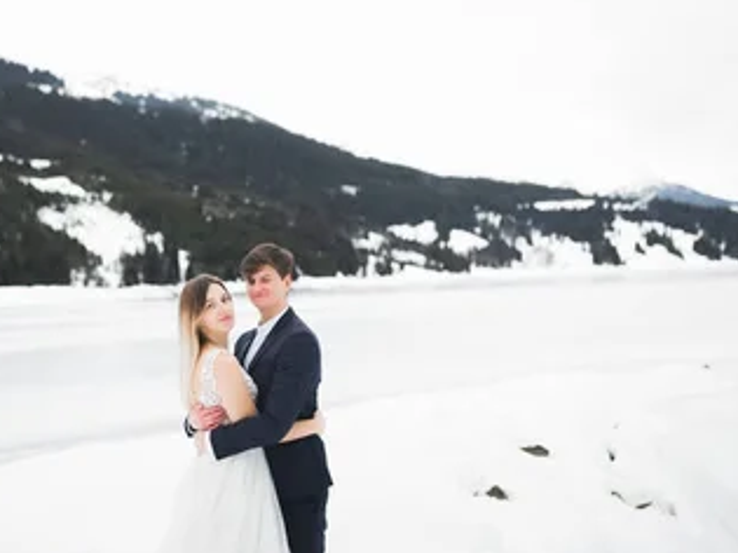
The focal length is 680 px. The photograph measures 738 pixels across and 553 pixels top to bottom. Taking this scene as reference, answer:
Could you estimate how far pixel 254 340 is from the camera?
10.7ft

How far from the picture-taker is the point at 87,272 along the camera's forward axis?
7154cm

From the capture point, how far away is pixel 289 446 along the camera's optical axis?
10.7ft

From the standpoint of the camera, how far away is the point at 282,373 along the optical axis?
2.98m

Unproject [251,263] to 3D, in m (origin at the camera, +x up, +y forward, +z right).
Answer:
(0.06, 3.16, -0.56)

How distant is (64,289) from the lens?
2393 inches

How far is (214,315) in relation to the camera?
3.09m

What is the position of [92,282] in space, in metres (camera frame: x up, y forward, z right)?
(-0.67, 70.40, -30.09)

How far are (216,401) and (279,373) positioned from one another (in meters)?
0.34

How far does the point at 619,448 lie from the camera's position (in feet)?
32.2

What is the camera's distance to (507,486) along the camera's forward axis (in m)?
7.22

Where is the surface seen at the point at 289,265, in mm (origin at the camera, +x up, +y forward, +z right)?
(46, 3197, -382)

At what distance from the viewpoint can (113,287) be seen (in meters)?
69.1

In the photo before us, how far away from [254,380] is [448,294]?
187 feet
